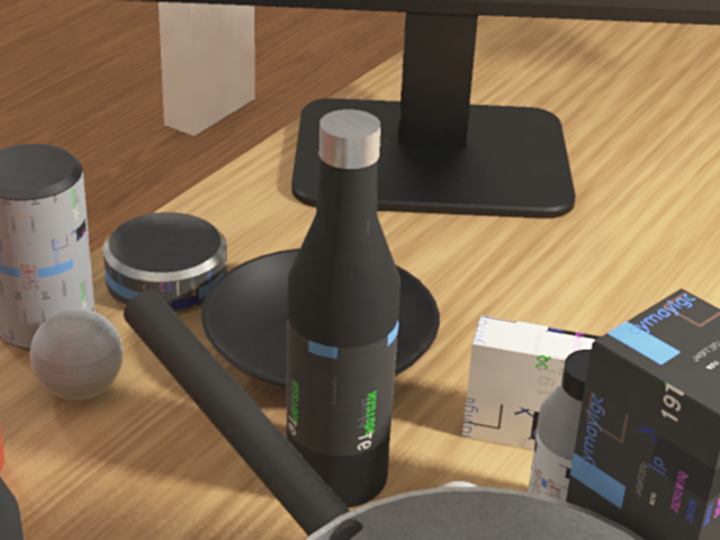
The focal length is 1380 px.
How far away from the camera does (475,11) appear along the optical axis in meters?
1.046

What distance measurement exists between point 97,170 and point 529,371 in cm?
188.8

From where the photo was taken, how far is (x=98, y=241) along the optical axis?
2.377 metres

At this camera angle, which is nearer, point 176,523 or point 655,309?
point 655,309

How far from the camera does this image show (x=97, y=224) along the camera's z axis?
242.2 centimetres

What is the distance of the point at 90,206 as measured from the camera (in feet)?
8.107

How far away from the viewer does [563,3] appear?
104.0 centimetres

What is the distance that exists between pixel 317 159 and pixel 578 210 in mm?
209

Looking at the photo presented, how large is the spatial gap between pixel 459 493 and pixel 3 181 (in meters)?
0.364

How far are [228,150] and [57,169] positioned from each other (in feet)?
5.973

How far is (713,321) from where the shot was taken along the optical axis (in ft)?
2.028

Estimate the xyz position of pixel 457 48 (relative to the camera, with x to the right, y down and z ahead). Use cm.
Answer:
(7.6, -17.2, 107.4)

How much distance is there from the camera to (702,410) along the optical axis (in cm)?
57.0

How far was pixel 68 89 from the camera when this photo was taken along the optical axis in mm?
2848

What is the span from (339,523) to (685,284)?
1.498 feet

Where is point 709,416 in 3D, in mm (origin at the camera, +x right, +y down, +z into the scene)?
(143, 60, 568)

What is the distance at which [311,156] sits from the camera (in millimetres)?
1101

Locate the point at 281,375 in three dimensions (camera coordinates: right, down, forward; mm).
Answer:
(-50, 67, 878)

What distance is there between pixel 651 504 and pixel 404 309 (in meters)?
0.333
